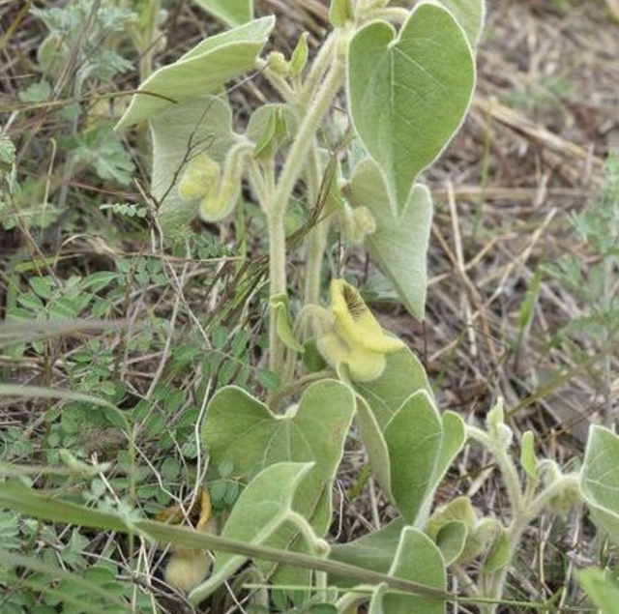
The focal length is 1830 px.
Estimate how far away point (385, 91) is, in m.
0.500
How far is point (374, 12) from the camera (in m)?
0.519
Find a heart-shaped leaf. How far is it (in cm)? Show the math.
Location: (397, 235)
Edge pixels: (368, 160), (424, 314)
Apparent size = sqrt((424 - 368)^2 + (314 - 160)^2) = 164 px
Real size: about 5.0 cm
Distance from the camera = focal length * real size / apparent size = 1830 * 5.0 / 164 = 55.8 cm
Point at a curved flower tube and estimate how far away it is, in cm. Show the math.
Location: (355, 336)
Edge pixels: (333, 280), (372, 379)
Apparent size = sqrt((372 - 333)^2 + (379 - 280)^2) = 106 px
Real size: about 3.1 cm
Distance from the camera = focal length * real size / apparent size = 1830 * 3.1 / 106 = 53.5 cm
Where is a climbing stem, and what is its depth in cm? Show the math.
Location: (289, 185)
Edge pixels: (272, 370), (341, 34)
Apparent size = sqrt((341 - 272)^2 + (370 - 34)^2) = 343 px
Real size: about 10.0 cm
Distance from the camera = focal length * real size / apparent size = 1830 * 10.0 / 343 = 53.4 cm
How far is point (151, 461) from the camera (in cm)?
54.3
